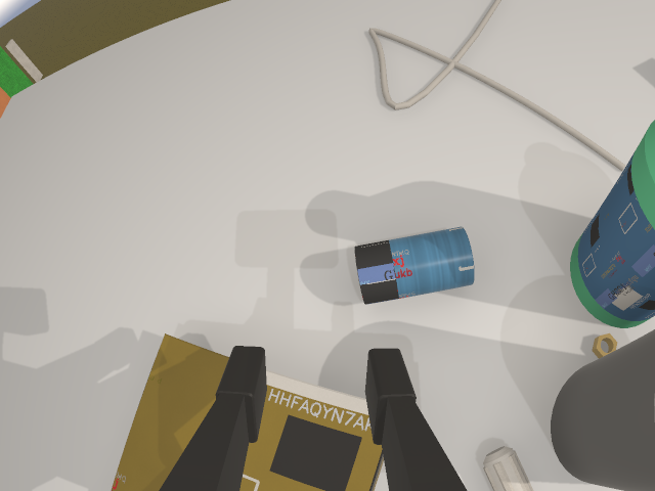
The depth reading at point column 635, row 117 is 0.252m.
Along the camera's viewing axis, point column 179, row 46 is 0.410m out.
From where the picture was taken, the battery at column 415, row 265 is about 0.206m away.
